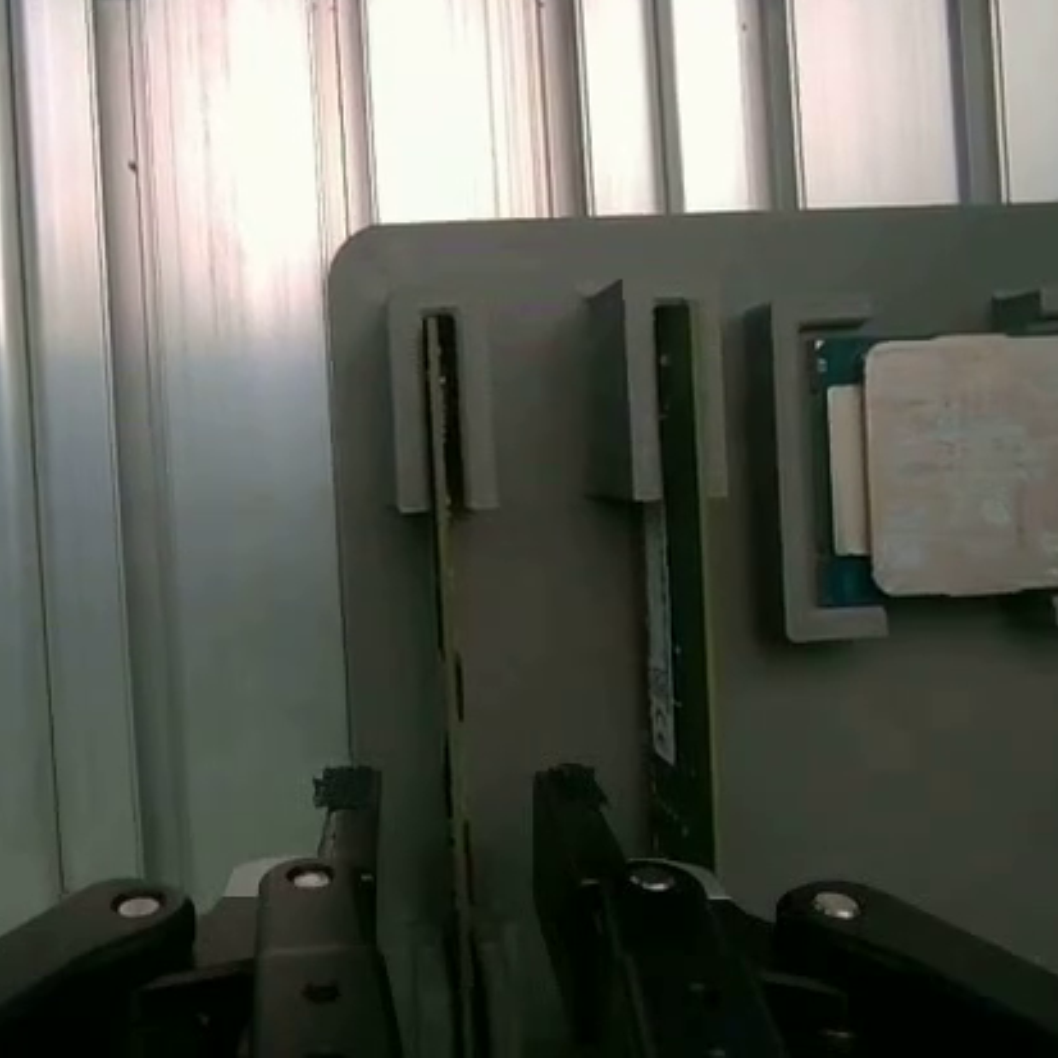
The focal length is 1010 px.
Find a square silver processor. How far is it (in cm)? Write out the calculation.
Pixel: (974, 418)
Endpoints: (976, 335), (986, 591)
Size in the image = sqrt((986 - 976)^2 + (591 - 335)^2) = 256 px
True size ≈ 4.3 cm
Depth = focal length * true size / size in the image = 1010 * 4.3 / 256 = 17.0 cm
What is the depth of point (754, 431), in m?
0.177
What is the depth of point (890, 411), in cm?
16.6
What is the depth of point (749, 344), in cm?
17.6
